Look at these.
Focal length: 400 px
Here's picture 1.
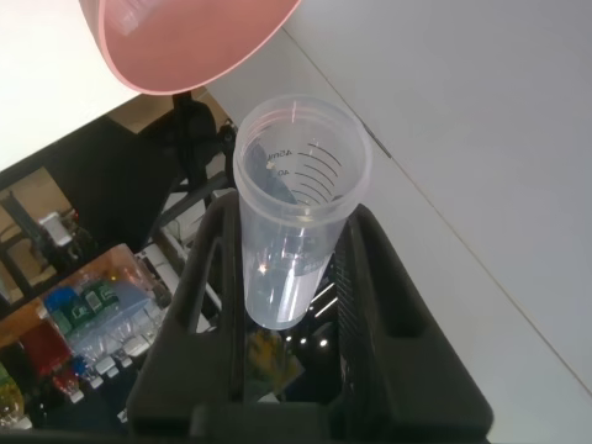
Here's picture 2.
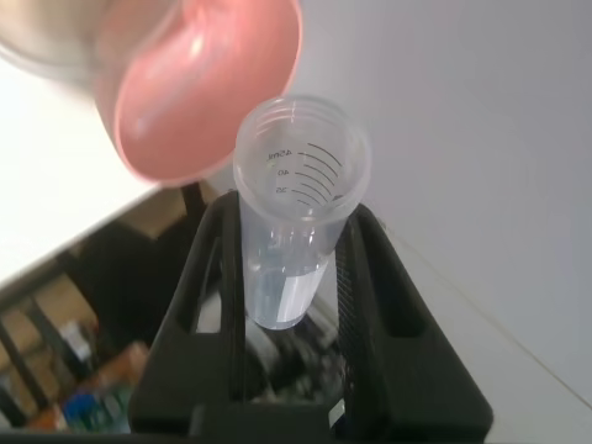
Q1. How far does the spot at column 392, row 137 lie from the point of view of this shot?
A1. approximately 36.6 cm

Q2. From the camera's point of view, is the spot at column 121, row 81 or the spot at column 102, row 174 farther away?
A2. the spot at column 102, row 174

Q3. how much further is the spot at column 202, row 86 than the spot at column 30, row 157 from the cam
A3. approximately 5.0 cm

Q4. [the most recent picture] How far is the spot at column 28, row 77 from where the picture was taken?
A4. approximately 22.4 cm

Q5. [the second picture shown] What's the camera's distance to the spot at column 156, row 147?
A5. approximately 28.7 cm

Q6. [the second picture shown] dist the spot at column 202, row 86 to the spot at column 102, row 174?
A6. approximately 11.4 cm

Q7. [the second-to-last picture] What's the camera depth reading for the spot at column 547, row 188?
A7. approximately 30.4 cm

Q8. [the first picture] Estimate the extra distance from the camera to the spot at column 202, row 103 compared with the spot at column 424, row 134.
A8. approximately 74.1 cm

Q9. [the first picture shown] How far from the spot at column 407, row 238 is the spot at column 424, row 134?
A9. approximately 16.1 cm

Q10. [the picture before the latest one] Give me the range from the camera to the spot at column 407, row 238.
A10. approximately 49.3 cm

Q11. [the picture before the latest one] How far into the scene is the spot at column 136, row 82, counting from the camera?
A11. approximately 21.5 cm

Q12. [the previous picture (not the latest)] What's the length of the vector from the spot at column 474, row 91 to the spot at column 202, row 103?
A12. approximately 92.7 cm

